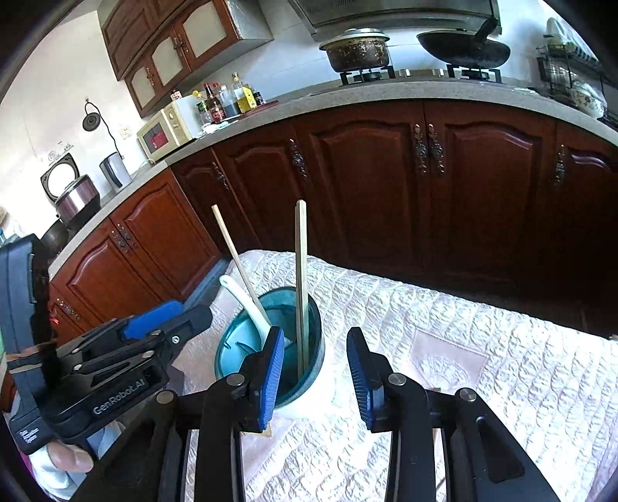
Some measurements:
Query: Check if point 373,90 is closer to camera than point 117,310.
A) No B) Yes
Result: B
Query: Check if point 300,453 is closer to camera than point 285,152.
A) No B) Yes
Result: B
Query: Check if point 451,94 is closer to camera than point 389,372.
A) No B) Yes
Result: A
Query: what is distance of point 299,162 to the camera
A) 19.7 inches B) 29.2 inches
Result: B
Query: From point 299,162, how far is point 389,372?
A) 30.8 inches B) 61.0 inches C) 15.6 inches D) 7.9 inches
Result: A
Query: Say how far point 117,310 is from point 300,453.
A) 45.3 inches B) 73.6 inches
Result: A
